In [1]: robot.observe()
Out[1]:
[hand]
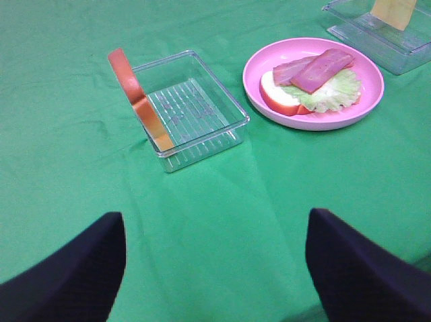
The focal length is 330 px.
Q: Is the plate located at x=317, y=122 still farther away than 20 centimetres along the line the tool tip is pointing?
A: Yes
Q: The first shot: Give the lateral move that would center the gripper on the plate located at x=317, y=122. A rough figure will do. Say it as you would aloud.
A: Fifteen centimetres to the right
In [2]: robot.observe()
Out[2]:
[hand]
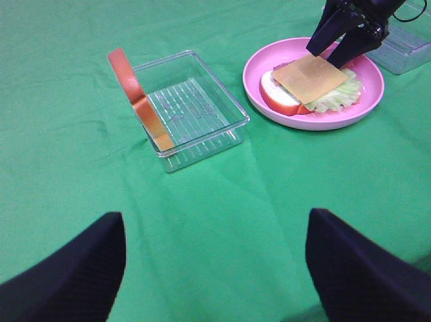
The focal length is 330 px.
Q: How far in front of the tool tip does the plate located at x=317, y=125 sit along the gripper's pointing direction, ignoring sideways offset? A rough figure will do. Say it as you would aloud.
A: Thirty-four centimetres
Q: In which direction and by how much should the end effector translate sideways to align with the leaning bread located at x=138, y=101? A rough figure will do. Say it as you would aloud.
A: Eight centimetres to the left
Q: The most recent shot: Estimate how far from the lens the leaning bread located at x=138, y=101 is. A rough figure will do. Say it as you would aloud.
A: Thirty-eight centimetres
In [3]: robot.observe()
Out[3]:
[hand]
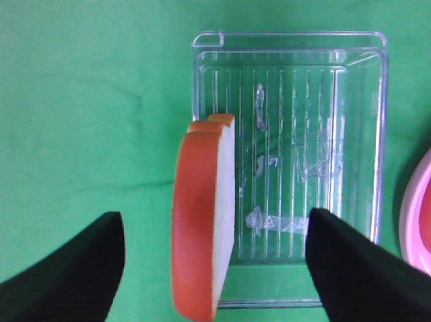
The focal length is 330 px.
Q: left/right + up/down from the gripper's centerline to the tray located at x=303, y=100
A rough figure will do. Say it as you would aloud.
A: Eight centimetres to the right and one centimetre up
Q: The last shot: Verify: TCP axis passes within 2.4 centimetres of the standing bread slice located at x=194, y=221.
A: Yes
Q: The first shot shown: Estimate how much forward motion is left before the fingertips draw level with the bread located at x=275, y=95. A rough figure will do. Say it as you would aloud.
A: Thirty-nine centimetres
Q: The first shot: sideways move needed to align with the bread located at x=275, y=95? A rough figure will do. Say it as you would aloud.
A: Ten centimetres to the right
